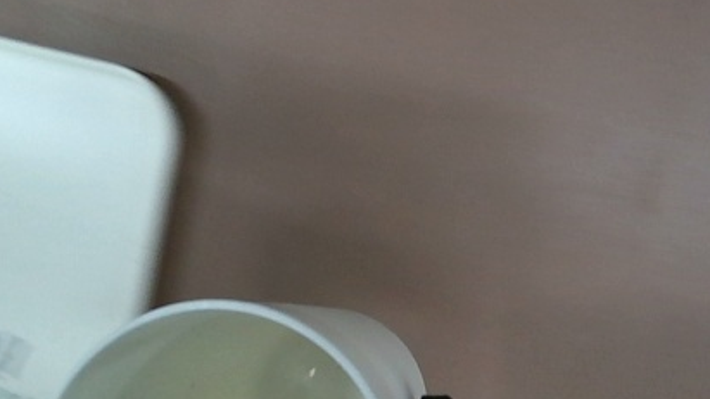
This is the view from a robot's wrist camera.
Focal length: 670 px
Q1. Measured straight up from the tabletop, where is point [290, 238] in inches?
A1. It's 0.0 inches up.

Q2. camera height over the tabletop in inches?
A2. It's 12.6 inches up.

